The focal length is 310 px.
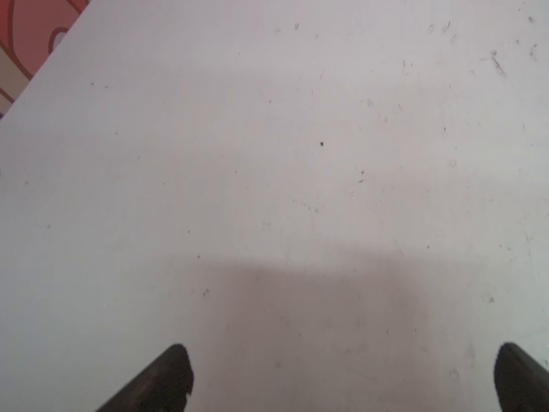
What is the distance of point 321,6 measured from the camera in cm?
22.5

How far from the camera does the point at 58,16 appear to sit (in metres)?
0.326

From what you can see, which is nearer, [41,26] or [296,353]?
[296,353]

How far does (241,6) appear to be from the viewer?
0.794 ft

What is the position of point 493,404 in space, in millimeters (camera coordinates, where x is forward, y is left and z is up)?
(109, -83, -71)

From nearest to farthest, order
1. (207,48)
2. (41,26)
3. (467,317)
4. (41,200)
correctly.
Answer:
(467,317), (41,200), (207,48), (41,26)

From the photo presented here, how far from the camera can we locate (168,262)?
167 millimetres

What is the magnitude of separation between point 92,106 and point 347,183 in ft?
0.561

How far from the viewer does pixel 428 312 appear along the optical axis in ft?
0.419

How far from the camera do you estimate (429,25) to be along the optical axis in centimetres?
19.5

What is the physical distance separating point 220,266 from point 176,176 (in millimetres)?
58

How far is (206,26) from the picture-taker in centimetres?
24.0

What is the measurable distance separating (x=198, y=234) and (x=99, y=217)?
55 mm

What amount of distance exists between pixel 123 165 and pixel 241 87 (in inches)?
3.15

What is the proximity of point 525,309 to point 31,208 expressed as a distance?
0.819 ft

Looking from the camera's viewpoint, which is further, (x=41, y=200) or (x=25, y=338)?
(x=41, y=200)

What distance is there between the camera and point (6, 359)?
16.7cm

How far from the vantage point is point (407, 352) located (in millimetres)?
124

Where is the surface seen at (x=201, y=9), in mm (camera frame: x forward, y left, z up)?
(250, 53, 141)

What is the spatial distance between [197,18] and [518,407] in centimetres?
27.7

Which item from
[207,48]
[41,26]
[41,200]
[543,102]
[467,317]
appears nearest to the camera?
[467,317]

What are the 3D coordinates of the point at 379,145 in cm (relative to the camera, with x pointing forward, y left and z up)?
(16.6, -5.9, 3.2)

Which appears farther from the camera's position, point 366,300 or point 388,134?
point 388,134
